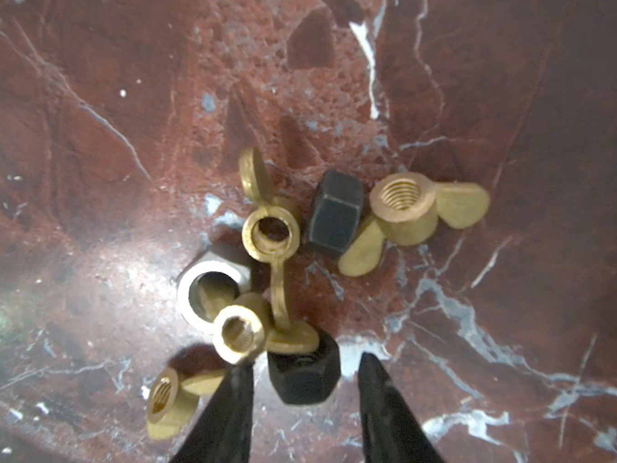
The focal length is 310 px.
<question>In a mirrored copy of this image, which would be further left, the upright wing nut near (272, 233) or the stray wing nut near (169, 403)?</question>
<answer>the upright wing nut</answer>
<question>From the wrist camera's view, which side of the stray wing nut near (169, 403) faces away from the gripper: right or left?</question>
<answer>left</answer>
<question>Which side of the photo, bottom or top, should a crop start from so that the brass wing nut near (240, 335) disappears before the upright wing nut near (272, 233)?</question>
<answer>bottom</answer>
